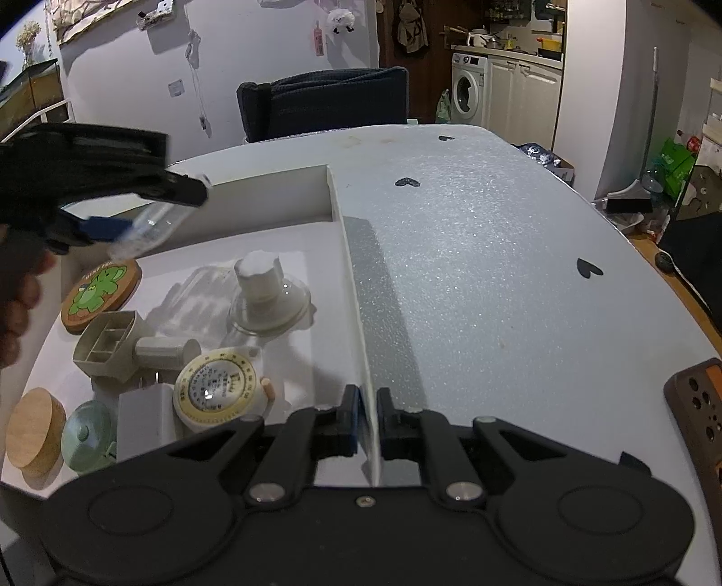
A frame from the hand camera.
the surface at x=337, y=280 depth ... 9 inches
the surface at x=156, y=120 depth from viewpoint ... 34 inches
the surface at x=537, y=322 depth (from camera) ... 8 inches
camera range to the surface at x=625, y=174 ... 46 inches
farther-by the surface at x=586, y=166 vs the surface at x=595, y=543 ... 48 inches
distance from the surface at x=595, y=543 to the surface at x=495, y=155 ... 19 inches
